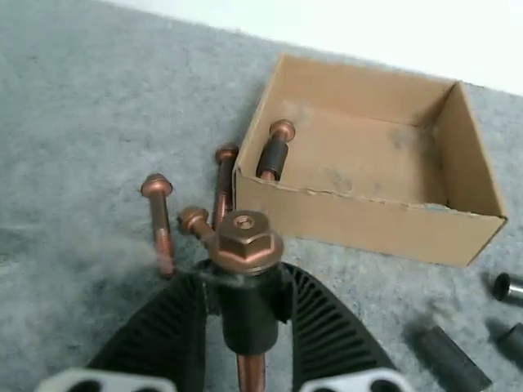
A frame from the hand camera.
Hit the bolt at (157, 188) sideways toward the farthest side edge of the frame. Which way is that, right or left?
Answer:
Right
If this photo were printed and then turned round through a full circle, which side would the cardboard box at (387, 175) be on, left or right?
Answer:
Right
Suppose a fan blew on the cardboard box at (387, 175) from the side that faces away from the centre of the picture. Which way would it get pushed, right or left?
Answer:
Left
